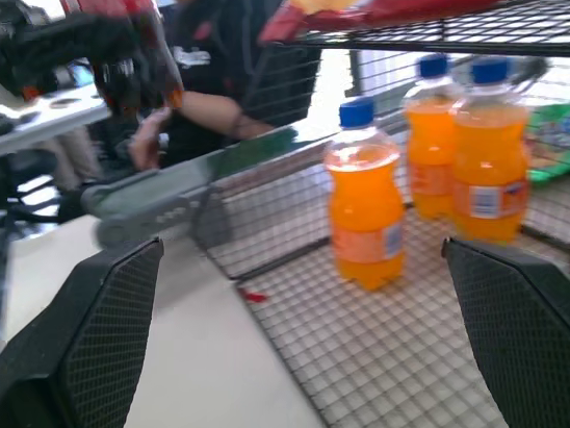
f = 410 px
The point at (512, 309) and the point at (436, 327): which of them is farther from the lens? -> the point at (436, 327)
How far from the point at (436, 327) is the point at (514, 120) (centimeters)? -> 17.3cm
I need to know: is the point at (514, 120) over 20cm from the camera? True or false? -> true
